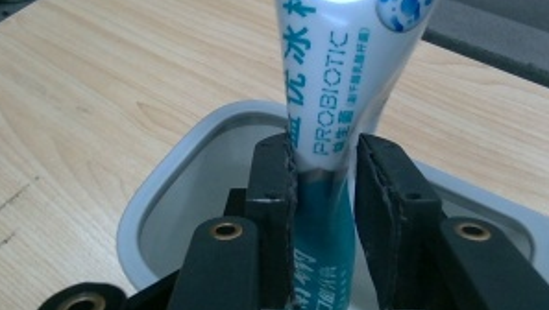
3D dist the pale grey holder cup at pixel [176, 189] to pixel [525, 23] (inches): 59.5
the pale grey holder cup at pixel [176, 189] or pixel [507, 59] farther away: pixel [507, 59]
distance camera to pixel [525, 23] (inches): 50.6
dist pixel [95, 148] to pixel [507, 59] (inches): 49.9
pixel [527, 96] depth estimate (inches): 11.9
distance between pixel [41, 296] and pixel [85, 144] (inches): 3.9
